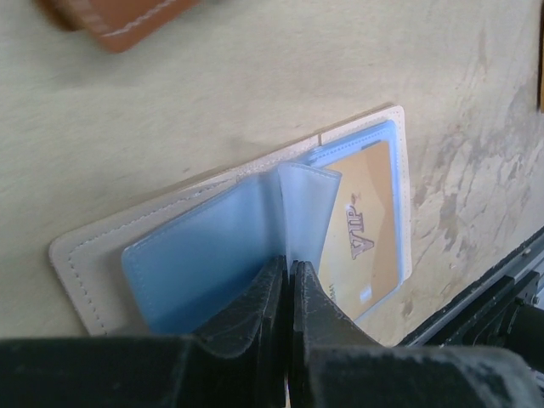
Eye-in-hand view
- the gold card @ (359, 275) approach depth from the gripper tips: 18 millimetres.
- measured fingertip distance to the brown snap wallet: 101 millimetres.
